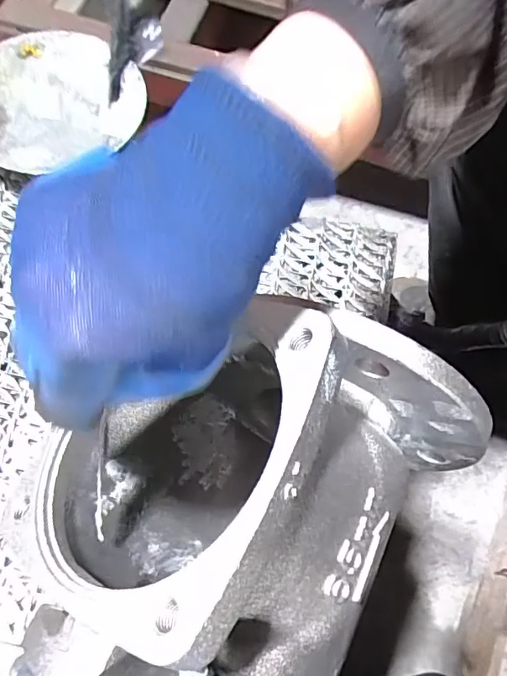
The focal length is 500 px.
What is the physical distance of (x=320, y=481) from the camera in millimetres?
204

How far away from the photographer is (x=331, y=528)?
21.3 centimetres

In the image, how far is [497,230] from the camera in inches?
15.77

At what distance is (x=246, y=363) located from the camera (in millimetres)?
279

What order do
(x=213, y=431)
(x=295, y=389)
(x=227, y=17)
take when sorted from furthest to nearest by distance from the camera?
1. (x=227, y=17)
2. (x=213, y=431)
3. (x=295, y=389)

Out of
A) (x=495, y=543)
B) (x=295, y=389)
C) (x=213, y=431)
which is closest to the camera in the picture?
(x=295, y=389)

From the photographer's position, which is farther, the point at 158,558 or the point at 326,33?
the point at 158,558

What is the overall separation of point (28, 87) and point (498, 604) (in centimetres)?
67.8

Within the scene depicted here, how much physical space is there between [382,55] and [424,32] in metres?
0.01

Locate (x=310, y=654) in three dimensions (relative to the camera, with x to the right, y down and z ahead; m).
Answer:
(0.025, 0.139, 0.216)

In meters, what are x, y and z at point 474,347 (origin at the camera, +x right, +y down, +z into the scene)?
(0.177, 0.008, 0.409)

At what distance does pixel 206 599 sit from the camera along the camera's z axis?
162 millimetres

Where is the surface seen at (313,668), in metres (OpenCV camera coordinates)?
(0.027, 0.146, 0.217)

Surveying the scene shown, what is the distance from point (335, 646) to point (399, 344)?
14.1 cm

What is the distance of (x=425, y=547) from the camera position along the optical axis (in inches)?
21.97

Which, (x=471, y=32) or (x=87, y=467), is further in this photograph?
(x=87, y=467)

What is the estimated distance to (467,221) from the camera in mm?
401

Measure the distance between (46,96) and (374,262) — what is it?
1.075 feet

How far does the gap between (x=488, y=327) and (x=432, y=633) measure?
0.35 metres

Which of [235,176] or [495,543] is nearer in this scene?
[235,176]

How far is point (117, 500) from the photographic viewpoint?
27.9cm

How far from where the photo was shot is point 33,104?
1.469 ft

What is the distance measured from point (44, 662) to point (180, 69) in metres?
0.65
